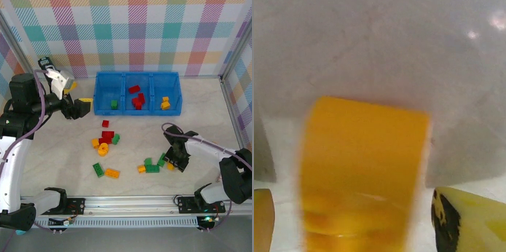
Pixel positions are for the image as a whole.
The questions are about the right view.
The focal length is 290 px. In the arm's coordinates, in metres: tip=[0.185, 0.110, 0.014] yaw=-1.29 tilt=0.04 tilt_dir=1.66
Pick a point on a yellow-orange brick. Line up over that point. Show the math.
Yellow-orange brick: at (362, 166)
Going straight down, the gripper lands at: (351, 202)
Offset right in the image ≈ 0.004 m
Offset up in the image ≈ 0.024 m
Image right, in the arm's axes = (cos(yaw), sin(yaw)) = (cos(-1.29), sin(-1.29)) = (0.277, -0.961)
Image up, in the arm's axes = (-sin(yaw), cos(yaw)) = (0.961, 0.277)
Move = offset right · image right + offset up · image up = 0.004 · (0.277, -0.961) + 0.024 · (0.961, 0.277) = (0.024, 0.003) m
Target = tip + move = (0.185, 0.110) + (0.024, 0.003) = (0.209, 0.113) m
Length of the move = √(0.024² + 0.003²) = 0.024 m
Already lined up (within 0.02 m)? 0.024 ≥ 0.02, so no
